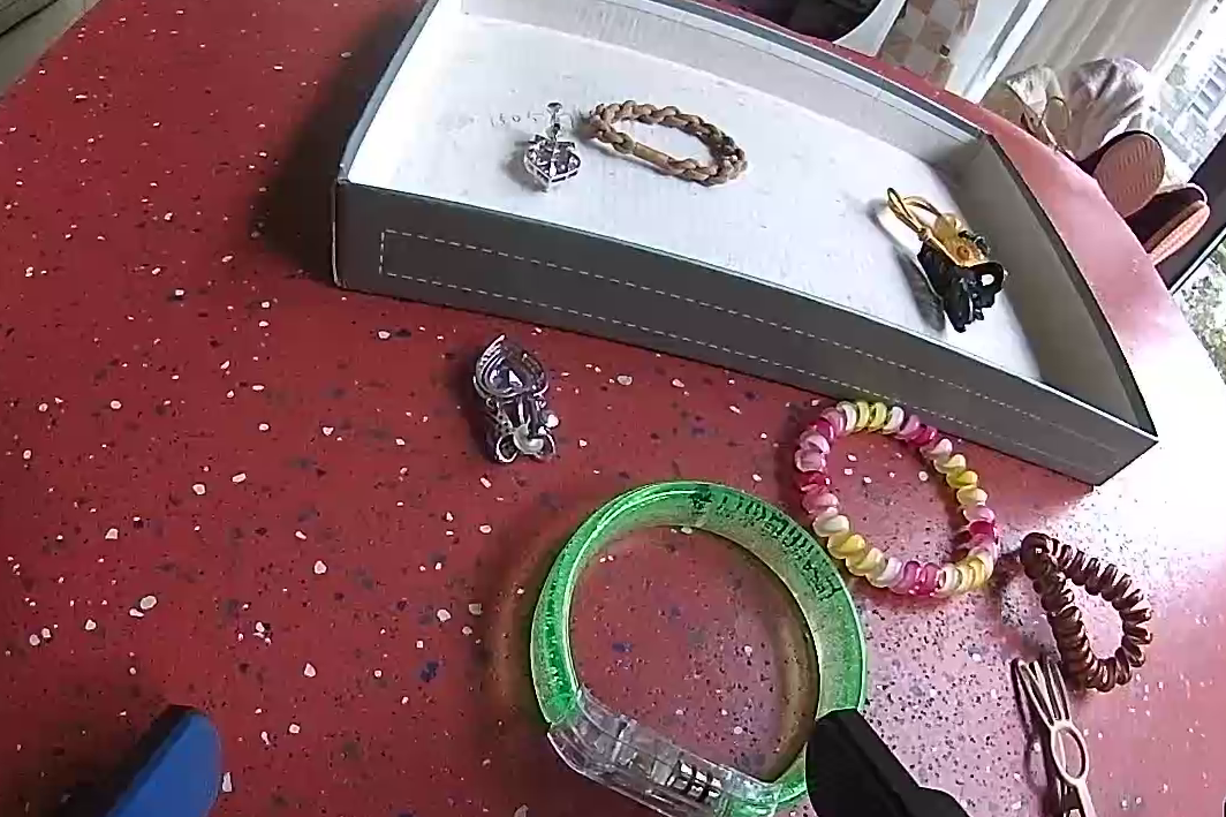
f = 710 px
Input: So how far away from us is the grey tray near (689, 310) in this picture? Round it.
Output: about 17 cm
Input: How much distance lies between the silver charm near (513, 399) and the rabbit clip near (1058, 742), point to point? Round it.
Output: about 18 cm
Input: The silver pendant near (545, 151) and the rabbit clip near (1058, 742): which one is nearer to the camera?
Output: the rabbit clip
